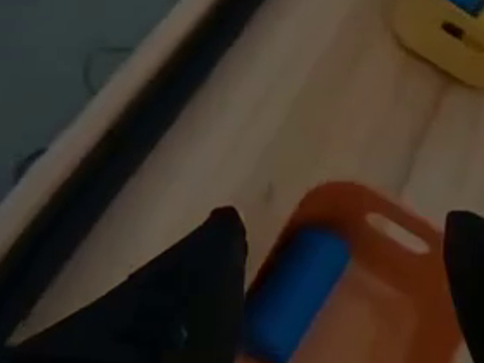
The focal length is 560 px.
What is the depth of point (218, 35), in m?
0.32
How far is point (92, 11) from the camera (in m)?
1.34
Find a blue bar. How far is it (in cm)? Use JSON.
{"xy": [298, 292], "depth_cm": 25.3}
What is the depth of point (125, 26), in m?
1.35
